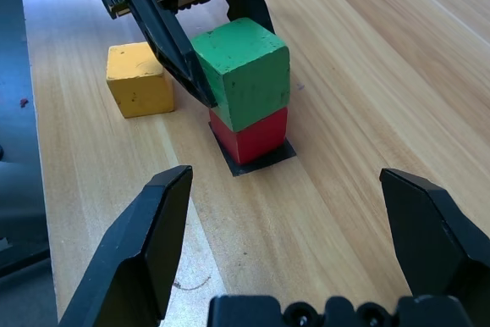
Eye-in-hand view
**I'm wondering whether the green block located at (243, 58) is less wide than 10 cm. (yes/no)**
yes

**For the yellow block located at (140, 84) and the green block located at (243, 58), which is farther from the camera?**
the yellow block

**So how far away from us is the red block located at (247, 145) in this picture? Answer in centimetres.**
22.7 cm

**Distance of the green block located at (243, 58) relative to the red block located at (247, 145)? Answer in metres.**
0.067 m

